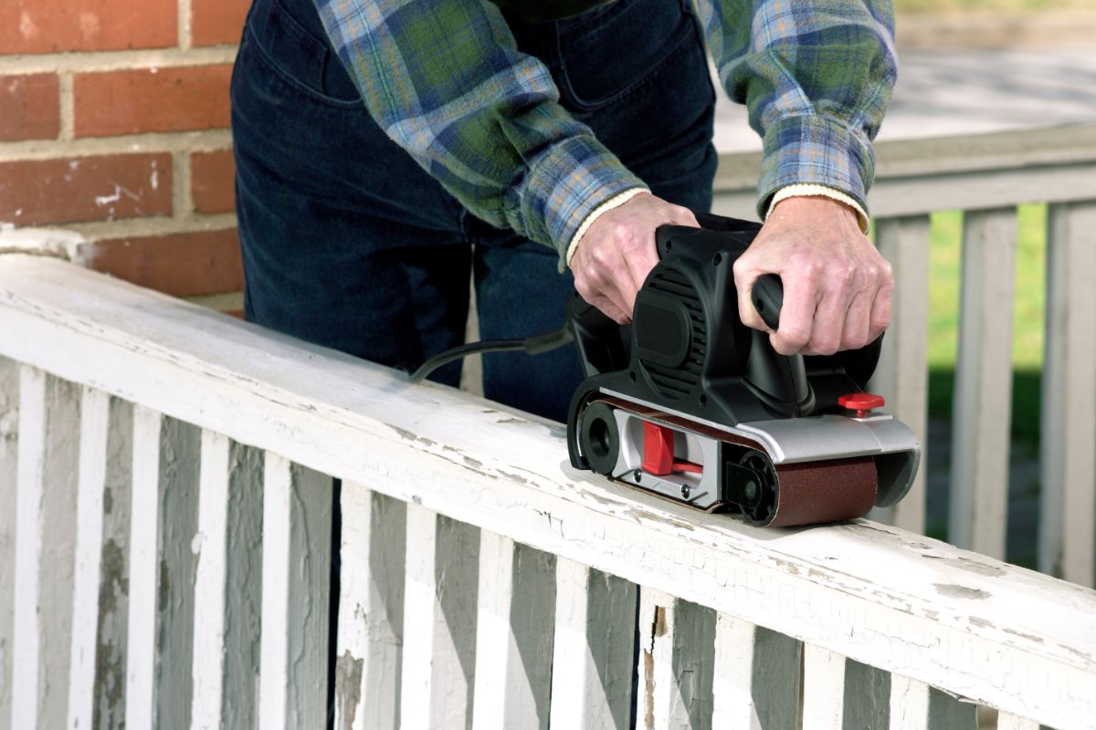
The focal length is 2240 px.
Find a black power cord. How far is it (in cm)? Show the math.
Location: (495, 347)
Edge pixels: (411, 373), (570, 334)
Apparent size = √((570 − 411)² + (373 − 334)²) = 164 px
Physical size ≈ 15.0 cm
Distance = focal length × physical size ÷ apparent size = 2240 × 15.0 ÷ 164 = 204.9 cm
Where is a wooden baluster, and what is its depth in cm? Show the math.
Location: (985, 385)
Edge pixels: (977, 549), (991, 212)
Apparent size = √((991 − 977)² + (549 − 212)²) = 337 px
Physical size ≈ 51.1 cm
Distance = focal length × physical size ÷ apparent size = 2240 × 51.1 ÷ 337 = 339.7 cm
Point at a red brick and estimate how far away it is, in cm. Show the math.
Location: (152, 99)
Edge pixels: (76, 106), (226, 93)
Apparent size = √((226 − 76)² + (106 − 93)²) = 151 px
Physical size ≈ 17.8 cm
Distance = focal length × physical size ÷ apparent size = 2240 × 17.8 ÷ 151 = 264.1 cm
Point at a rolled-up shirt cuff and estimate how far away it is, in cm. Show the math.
Location: (820, 192)
Edge pixels: (777, 191), (866, 212)
Apparent size = √((866 − 777)² + (212 − 191)²) = 91 px
Physical size ≈ 7.4 cm
Distance = focal length × physical size ÷ apparent size = 2240 × 7.4 ÷ 91 = 182.2 cm
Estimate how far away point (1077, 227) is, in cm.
332.8
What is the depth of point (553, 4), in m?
2.185
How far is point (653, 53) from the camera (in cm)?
227.7
